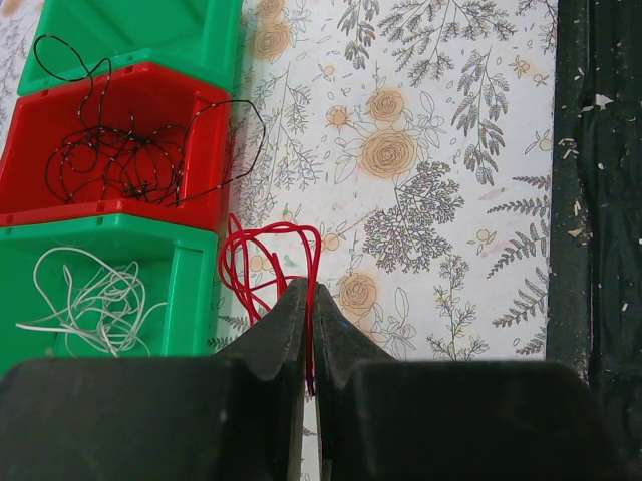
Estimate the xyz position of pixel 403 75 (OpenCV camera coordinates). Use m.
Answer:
(0.071, -0.131, 0.305)

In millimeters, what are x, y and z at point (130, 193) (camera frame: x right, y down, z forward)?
(-167, -46, 359)

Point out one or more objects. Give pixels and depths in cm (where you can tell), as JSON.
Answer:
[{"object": "looped red cable", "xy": [233, 271]}, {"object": "red bin", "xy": [120, 75], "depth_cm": 29.4}, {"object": "bench", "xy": [451, 120], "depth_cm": 28.1}]

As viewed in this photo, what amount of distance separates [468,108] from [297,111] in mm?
135

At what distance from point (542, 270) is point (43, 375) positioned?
0.847ft

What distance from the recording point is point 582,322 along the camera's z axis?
0.22 metres

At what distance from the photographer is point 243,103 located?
1.153ft

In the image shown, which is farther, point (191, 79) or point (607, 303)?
point (191, 79)

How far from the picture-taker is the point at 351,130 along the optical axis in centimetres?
30.6

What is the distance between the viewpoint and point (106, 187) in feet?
1.22

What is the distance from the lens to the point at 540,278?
0.23 meters

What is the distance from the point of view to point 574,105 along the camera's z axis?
0.26m

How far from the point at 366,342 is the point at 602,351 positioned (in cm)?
20.4

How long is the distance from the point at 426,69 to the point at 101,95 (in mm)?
257

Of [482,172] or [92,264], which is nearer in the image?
[482,172]

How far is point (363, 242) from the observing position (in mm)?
277

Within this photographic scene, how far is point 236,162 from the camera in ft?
1.10

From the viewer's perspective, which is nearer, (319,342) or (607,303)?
(319,342)
